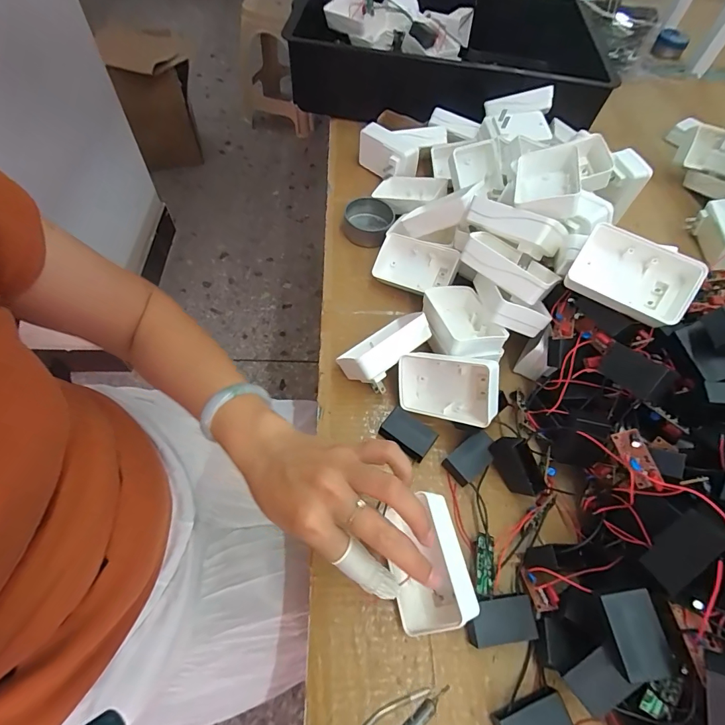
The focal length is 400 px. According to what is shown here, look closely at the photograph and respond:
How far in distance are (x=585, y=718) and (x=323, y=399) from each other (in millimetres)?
313

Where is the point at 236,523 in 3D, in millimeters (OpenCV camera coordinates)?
(-151, 193, 483)

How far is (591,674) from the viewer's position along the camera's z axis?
0.866 feet

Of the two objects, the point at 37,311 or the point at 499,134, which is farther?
the point at 499,134

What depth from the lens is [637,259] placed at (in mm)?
347

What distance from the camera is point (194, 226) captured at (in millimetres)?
1640

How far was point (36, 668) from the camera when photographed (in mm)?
344

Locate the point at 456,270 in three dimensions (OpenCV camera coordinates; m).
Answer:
(0.109, -0.107, 0.468)

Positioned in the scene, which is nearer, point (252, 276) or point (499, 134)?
point (499, 134)

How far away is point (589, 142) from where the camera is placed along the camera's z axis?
0.426 meters

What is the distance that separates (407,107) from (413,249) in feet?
0.983

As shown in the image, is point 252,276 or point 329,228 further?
point 252,276

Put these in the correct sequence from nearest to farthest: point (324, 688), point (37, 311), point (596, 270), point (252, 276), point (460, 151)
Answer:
point (324, 688)
point (37, 311)
point (596, 270)
point (460, 151)
point (252, 276)

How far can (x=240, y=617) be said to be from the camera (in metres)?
0.413

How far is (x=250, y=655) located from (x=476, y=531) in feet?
0.873

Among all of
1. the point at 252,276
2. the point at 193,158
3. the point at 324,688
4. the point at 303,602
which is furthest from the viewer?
the point at 193,158

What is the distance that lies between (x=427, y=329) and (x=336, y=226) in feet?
0.720

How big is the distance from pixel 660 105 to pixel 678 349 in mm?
871

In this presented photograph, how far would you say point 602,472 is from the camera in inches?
13.16

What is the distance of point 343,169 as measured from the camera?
0.613m

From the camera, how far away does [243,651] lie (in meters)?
0.406

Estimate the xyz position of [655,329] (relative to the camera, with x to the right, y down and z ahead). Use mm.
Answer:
(248, -28, 342)

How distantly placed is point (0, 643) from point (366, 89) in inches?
29.66
